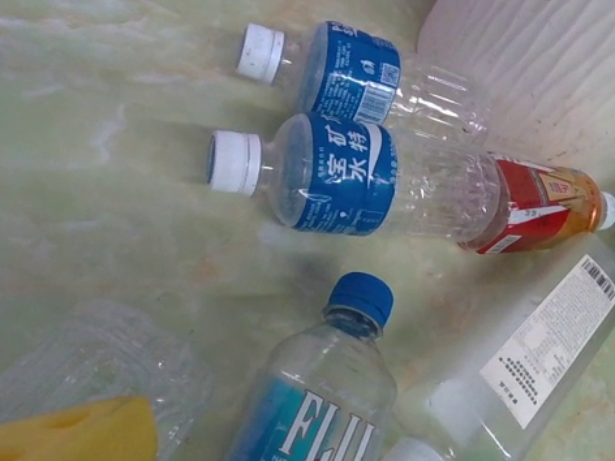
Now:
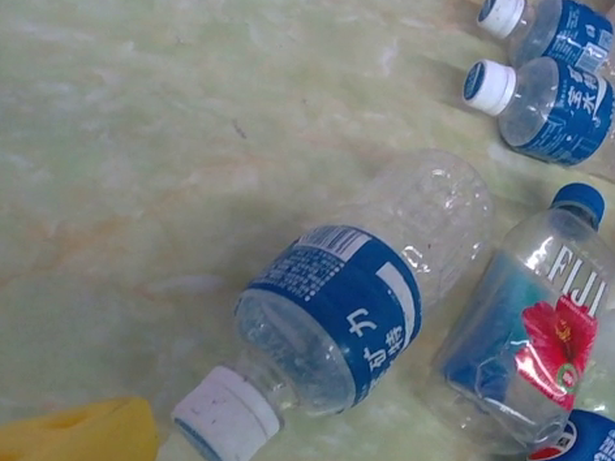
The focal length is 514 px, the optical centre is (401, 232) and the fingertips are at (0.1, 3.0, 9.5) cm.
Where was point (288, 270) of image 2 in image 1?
out of view
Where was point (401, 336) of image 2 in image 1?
out of view
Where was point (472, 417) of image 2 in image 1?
out of view
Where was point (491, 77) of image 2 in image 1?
[226, 154]
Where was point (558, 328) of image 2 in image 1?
out of view
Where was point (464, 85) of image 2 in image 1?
[206, 162]
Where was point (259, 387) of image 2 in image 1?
out of view
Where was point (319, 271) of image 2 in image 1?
out of view
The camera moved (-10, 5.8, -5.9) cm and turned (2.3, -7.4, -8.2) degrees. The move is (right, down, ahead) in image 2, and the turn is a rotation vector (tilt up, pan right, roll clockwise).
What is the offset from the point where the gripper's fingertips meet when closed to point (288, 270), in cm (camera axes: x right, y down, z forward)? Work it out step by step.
Same point in image 1: out of view, so can't triangulate
Depth by eye ≈ 18.4 cm
Right of the camera = (x - centre x) · depth / focal length = (288 - 401) · 18.4 / 514 = -4.0 cm
Down from the camera = (y - centre y) · depth / focal length = (270 - 232) · 18.4 / 514 = 1.4 cm
From the fingertips = (right, down, depth) - fingertips = (-4.0, 1.4, 18.4) - (0.1, 3.0, 9.5) = (-4.1, -1.6, 8.9) cm
If I closed now, would that point be between the fingertips? no
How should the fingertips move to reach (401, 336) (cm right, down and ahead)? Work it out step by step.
Same point in image 1: out of view, so can't triangulate
Depth by eye ≈ 19.6 cm
Right of the camera = (x - centre x) · depth / focal length = (401 - 401) · 19.6 / 514 = 0.0 cm
Down from the camera = (y - centre y) · depth / focal length = (336 - 232) · 19.6 / 514 = 4.0 cm
From the fingertips = (right, down, depth) - fingertips = (0.0, 4.0, 19.6) - (0.1, 3.0, 9.5) = (-0.1, 1.0, 10.1) cm
If I closed now, would that point be between the fingertips? no
